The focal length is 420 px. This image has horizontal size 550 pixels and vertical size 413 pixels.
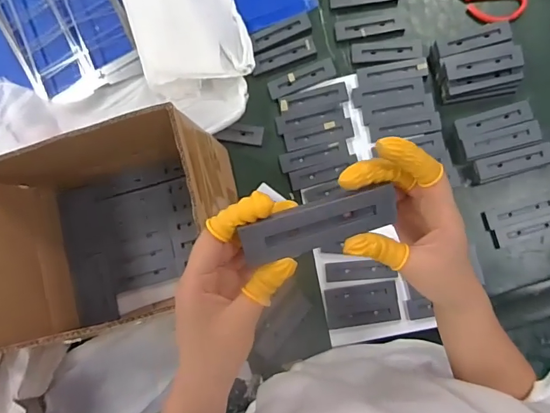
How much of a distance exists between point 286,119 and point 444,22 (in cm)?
28.6

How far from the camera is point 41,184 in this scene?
0.649 meters

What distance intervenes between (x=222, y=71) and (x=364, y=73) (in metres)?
0.225

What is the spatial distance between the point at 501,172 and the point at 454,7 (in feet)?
0.889

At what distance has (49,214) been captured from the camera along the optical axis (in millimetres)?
693

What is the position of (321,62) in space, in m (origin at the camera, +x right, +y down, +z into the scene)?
(0.077, -0.229, 0.684)

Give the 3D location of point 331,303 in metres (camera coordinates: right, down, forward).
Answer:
(0.086, 0.148, 0.632)

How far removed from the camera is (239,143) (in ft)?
2.264

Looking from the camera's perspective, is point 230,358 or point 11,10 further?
point 11,10

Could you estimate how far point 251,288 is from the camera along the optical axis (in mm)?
288

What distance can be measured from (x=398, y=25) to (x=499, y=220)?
1.117ft

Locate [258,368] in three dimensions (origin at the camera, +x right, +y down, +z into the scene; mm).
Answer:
(-23, 246, 640)

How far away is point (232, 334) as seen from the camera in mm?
293

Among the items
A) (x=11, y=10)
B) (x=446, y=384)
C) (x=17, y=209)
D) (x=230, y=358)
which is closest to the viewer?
(x=230, y=358)

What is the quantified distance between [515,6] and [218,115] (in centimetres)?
48.6

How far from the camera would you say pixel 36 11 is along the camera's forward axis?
0.794 m

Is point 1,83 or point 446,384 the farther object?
point 1,83

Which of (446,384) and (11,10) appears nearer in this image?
(446,384)

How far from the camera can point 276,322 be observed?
647 mm

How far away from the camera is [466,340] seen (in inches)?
13.92

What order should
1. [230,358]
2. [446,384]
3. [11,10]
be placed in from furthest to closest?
[11,10] → [446,384] → [230,358]

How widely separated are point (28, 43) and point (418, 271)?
30.63 inches

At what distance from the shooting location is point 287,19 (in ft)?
2.310
